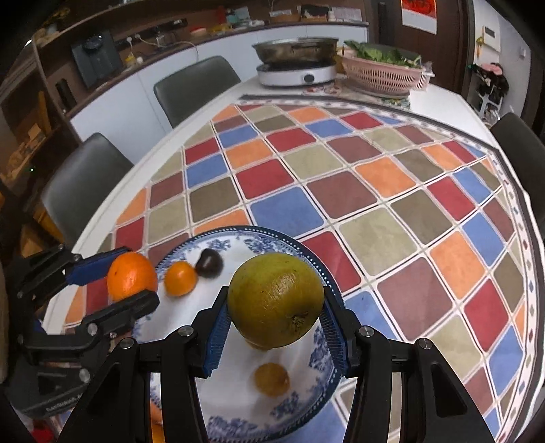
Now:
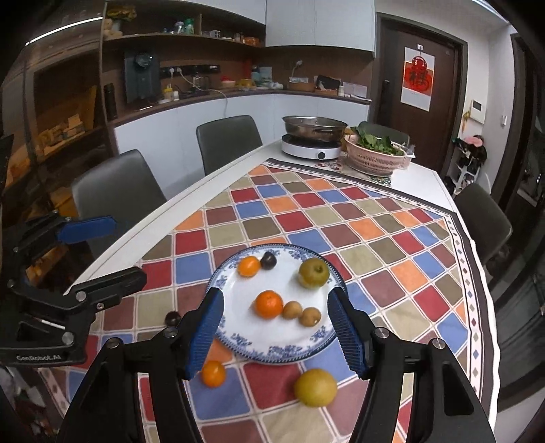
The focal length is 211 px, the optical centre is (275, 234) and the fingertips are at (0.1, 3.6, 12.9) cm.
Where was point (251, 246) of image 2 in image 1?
[194, 236]
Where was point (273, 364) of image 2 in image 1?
out of view
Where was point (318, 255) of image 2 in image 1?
[296, 243]
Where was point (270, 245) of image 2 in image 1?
[219, 231]
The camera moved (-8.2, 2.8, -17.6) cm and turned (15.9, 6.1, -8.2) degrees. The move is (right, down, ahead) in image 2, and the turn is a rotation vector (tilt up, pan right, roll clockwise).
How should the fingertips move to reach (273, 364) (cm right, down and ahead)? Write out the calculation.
Match in image 1: out of view, so can't triangulate
Depth by eye ≈ 22.3 cm
Right of the camera ≈ -0.3 cm
Down from the camera ≈ 15.9 cm
From the fingertips = (right, down, depth) − fingertips = (-0.3, 15.9, 22.3) − (0.1, 3.6, 12.9) = (-0.4, 12.3, 9.4) cm
Between the fingers? no
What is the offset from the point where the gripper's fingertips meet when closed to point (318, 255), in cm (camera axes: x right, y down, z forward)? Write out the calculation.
Match in image 1: (296, 243)
Lens distortion: small
With the camera's turn undone = (296, 243) rotated by (-15.9, -6.1, 8.2) degrees = (268, 305)
Disparity in x = 268 − 318 = -50 px
Pixels from centre = 268 − 275 = -7 px
Depth = (focal length × move right − pixels from centre × move ahead) ÷ disparity = (211 × (-8.2) − (-7) × (-17.6)) ÷ (-50) = (-1730.2 − 123.2) ÷ (-50) = -1853.4 ÷ (-50) = 37.1 cm
Right of the camera ≈ 7.7 cm
Down from the camera ≈ 3.7 cm
From the fingertips = (right, down, depth) − fingertips = (7.7, 3.7, 37.1) − (0.1, 3.6, 12.9) = (7.6, 0.1, 24.2) cm
Between the fingers? no
